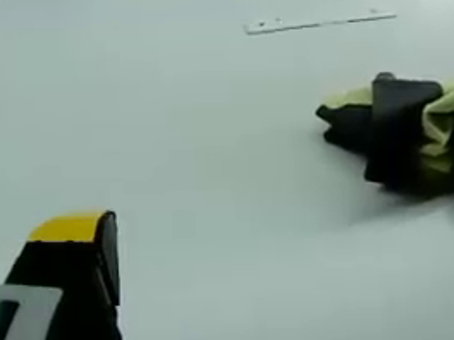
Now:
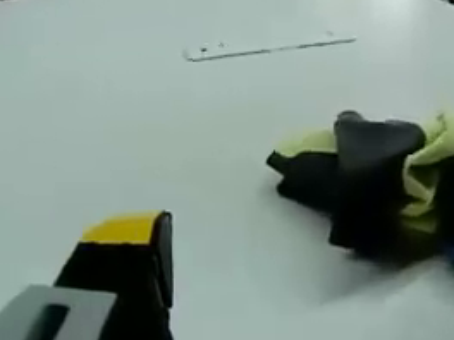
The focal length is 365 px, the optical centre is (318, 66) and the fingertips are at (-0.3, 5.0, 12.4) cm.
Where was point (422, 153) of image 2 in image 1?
[438, 103]
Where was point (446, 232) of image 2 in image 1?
out of view
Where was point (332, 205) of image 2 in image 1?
[368, 148]
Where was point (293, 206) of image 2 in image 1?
[335, 150]
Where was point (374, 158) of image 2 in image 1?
[399, 107]
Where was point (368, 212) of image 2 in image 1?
[395, 153]
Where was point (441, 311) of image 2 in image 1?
out of view
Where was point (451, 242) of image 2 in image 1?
out of view
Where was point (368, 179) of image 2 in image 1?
[394, 124]
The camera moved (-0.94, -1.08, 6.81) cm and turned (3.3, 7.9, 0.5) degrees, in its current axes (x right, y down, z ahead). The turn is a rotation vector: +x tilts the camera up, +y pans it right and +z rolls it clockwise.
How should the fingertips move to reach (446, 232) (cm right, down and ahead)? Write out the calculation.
Match in image 1: out of view, so can't triangulate
Depth ~ 24.7 cm
Right of the camera ~ 9.8 cm
Down from the camera ~ 12.8 cm
Offset = (right, down, depth) - fingertips = (9.8, 12.8, 24.7) - (-0.3, 5.0, 12.4) = (10.1, 7.8, 12.3) cm
If I closed now, would that point be between the fingertips? no
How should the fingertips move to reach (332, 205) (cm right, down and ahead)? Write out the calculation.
Match in image 1: (368, 148)
Lens distortion: too large to triangulate
Depth ~ 28.8 cm
Right of the camera ~ 1.2 cm
Down from the camera ~ 11.5 cm
Offset = (right, down, depth) - fingertips = (1.2, 11.5, 28.8) - (-0.3, 5.0, 12.4) = (1.5, 6.5, 16.4) cm
If I closed now, would that point be between the fingertips? no
